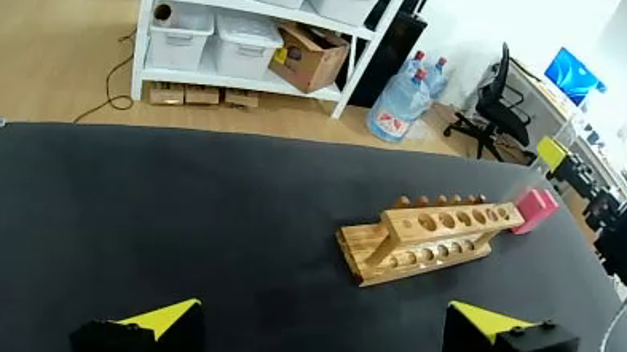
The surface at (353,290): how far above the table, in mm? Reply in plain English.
Its height is 0mm.
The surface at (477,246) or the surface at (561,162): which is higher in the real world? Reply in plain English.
The surface at (561,162) is higher.
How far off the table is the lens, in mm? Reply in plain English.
The camera is at 273mm.
